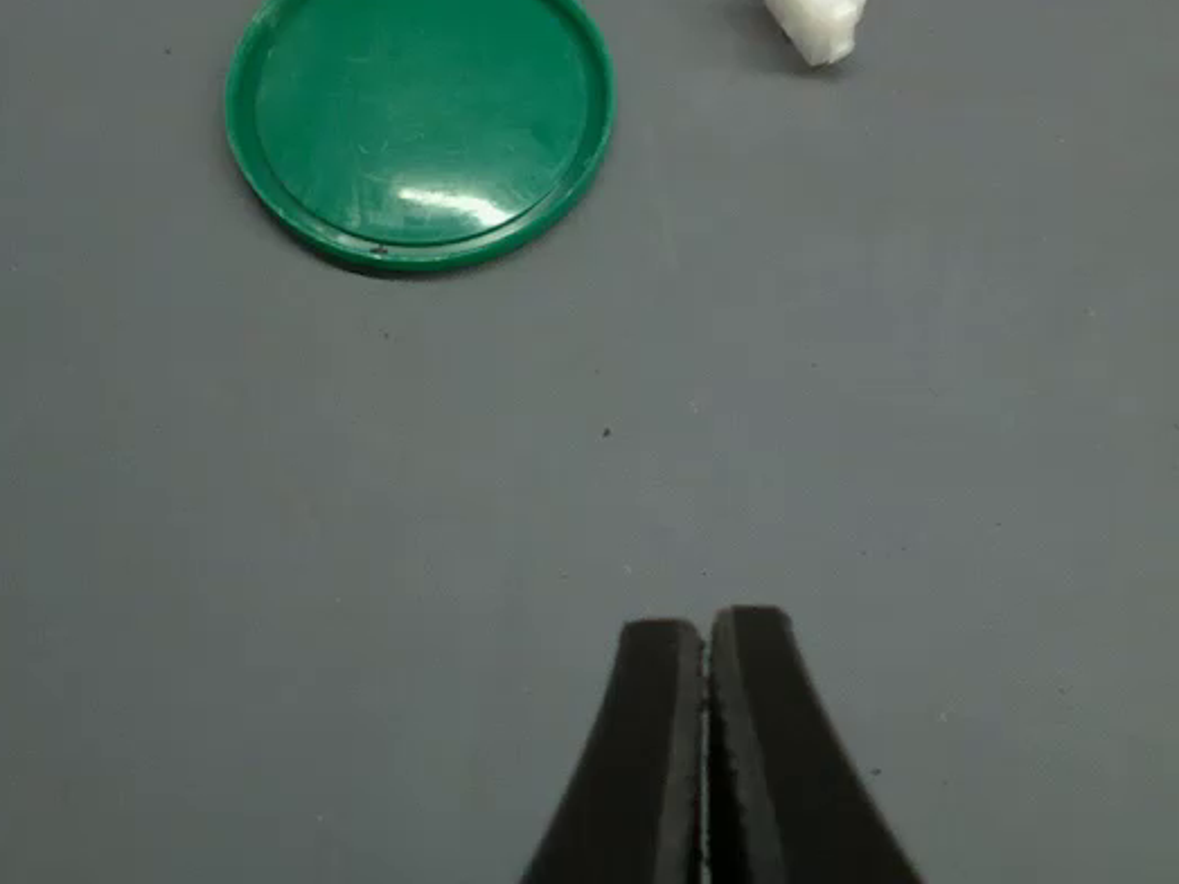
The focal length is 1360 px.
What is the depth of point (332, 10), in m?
0.325
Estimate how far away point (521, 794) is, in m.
0.261
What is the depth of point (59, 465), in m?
0.283
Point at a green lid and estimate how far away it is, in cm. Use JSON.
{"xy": [422, 89], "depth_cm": 31.8}
